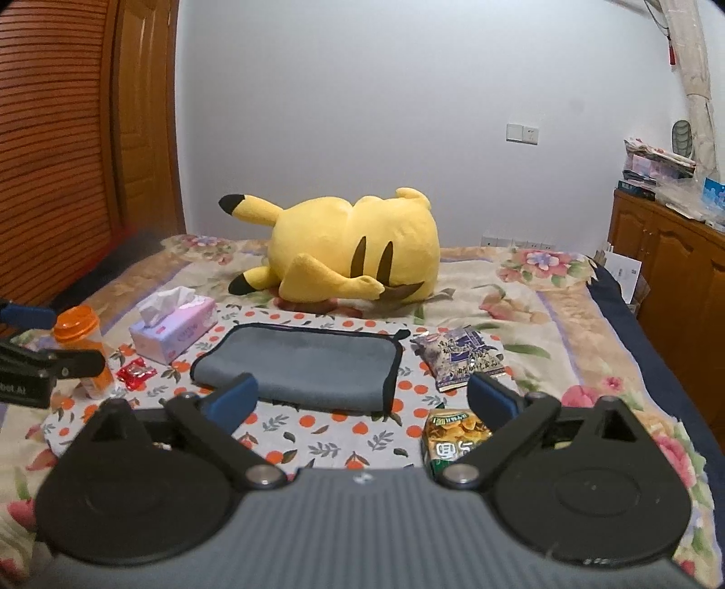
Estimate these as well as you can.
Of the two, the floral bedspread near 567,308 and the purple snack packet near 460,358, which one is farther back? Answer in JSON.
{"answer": "floral bedspread"}
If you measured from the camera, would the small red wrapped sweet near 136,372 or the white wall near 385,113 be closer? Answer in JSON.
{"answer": "small red wrapped sweet"}
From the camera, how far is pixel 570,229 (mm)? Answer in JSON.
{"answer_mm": 1545}
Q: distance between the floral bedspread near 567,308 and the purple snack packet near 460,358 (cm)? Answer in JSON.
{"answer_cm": 40.8}
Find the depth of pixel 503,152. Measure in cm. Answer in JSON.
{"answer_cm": 146.1}
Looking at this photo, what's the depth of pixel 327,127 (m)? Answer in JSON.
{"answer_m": 1.562}
